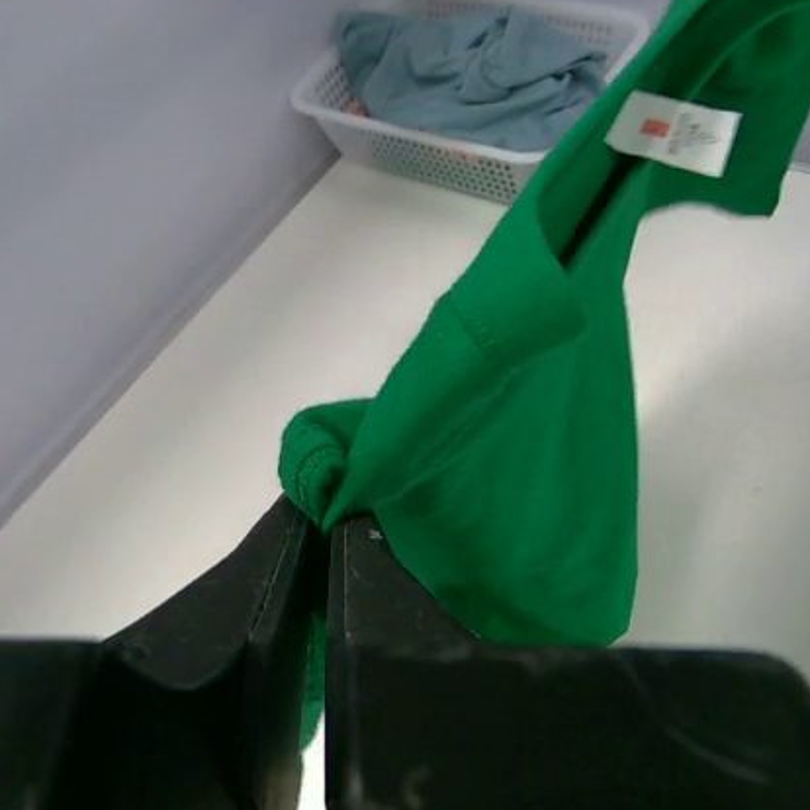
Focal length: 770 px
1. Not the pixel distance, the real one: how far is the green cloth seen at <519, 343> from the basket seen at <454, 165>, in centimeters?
76
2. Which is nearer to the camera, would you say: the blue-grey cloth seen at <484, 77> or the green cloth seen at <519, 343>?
green cloth
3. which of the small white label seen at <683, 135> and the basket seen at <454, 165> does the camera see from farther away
basket
